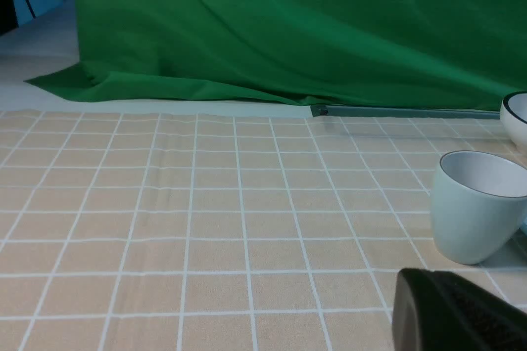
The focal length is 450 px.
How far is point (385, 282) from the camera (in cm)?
33.8
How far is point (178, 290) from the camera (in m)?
0.316
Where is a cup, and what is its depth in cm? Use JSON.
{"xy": [484, 194], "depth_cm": 31.2}
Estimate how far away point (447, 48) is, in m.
0.624
